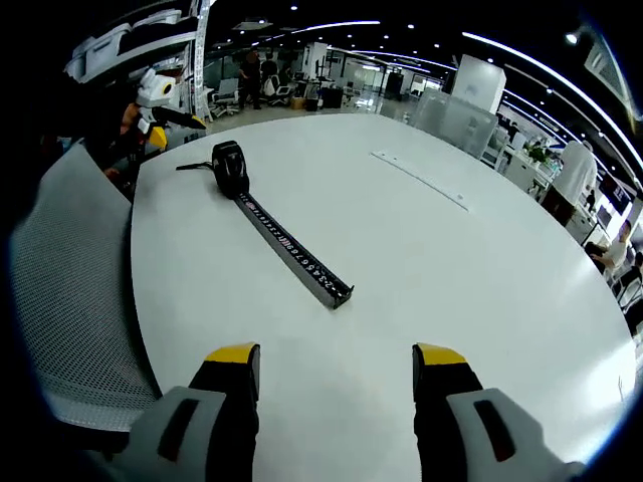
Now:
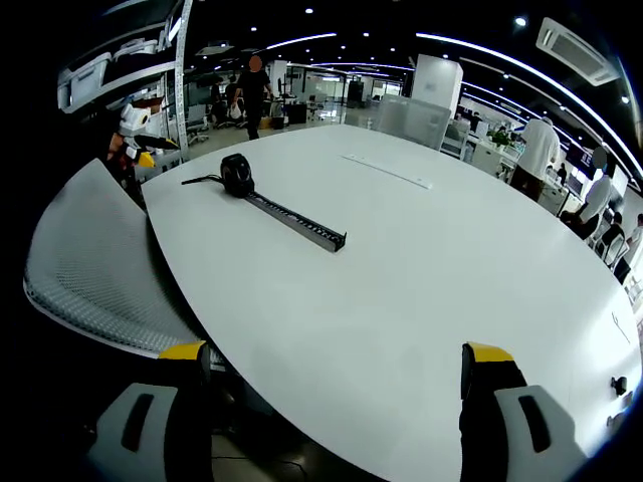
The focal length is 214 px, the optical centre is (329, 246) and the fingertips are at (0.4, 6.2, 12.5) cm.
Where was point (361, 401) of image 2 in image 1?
out of view
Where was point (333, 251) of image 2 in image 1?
[331, 308]
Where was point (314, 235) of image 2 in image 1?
[309, 278]
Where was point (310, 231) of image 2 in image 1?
[304, 271]
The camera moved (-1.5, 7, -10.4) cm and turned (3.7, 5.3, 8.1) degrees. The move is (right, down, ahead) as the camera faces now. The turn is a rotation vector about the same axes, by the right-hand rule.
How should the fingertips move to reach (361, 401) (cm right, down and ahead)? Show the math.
Same point in image 1: out of view, so can't triangulate
Estimated depth: about 16.6 cm
Right of the camera: about 3.0 cm
Down from the camera: about 14.9 cm
From the fingertips = (right, down, depth) - fingertips = (3.0, 14.9, 16.6) - (0.4, 6.2, 12.5) = (2.6, 8.7, 4.1) cm
Would closing now pinch that exact spot? no
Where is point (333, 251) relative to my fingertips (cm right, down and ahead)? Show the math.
Same point in image 1: (331, 308)
Lens distortion: small
Without the rotation = (331, 308) rotated by (-3.7, -5.3, -8.1) degrees = (321, 324)
Shift in y = 324 - 251 = 73 px
Pixels from centre = 324 - 246 = 78 px
Depth = (focal length * move down - pixels from centre * move ahead) / shift = (214 * 7 - 78 * (-10.4)) / 73 = (1498 - (-811.2)) / 73 = 2309.2 / 73 = 31.6 cm
Right of the camera = (x - centre x) * depth / focal length = (333 - 329) * 31.6 / 214 = 0.6 cm
Down from the camera = (y - centre y) * depth / focal length = (251 - 246) * 31.6 / 214 = 0.7 cm
From the fingertips = (right, down, depth) - fingertips = (0.6, 0.7, 31.6) - (0.4, 6.2, 12.5) = (0.2, -5.5, 19.1) cm
Would closing now pinch that exact spot? no
